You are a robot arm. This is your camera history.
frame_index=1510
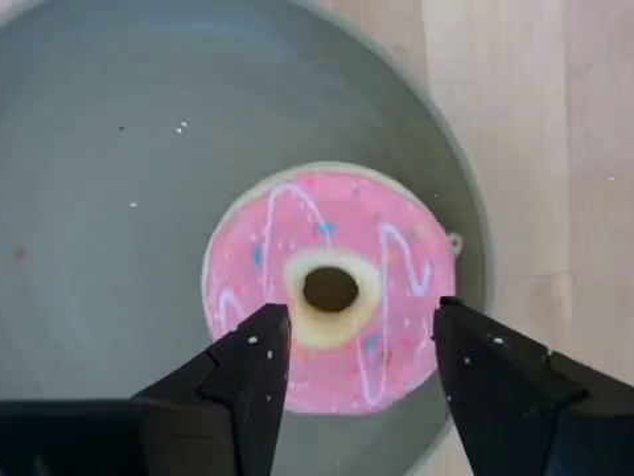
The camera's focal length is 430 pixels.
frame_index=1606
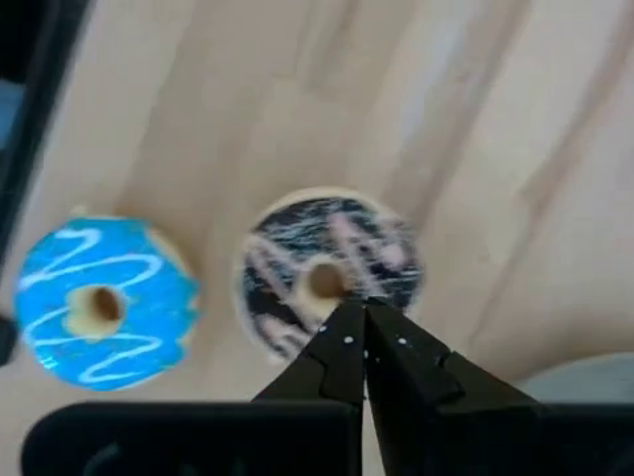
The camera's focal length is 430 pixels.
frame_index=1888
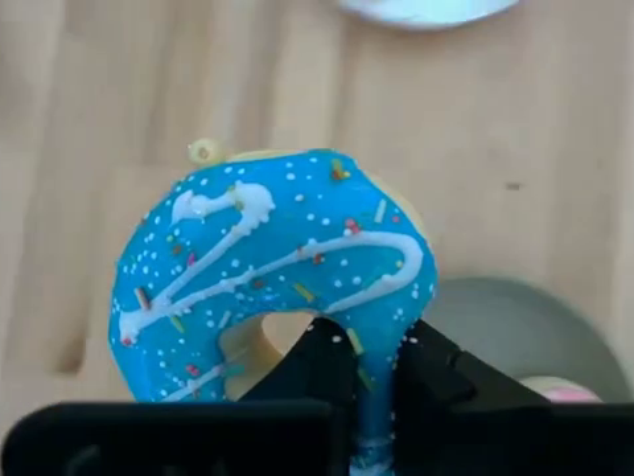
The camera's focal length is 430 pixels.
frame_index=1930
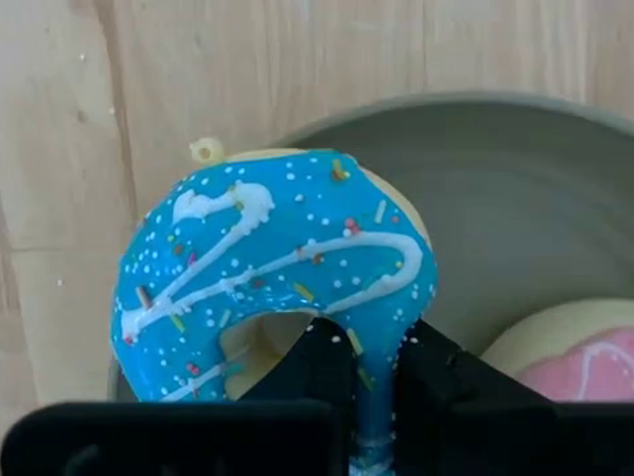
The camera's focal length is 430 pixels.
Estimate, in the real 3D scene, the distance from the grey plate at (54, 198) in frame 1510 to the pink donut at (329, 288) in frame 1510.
About 4.1 in
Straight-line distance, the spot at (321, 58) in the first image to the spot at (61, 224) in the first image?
About 4.4 in
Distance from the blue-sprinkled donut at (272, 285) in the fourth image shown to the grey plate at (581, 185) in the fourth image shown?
About 3.9 in
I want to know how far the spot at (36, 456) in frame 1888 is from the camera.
About 1.4 in
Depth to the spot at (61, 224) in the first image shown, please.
About 6.1 in
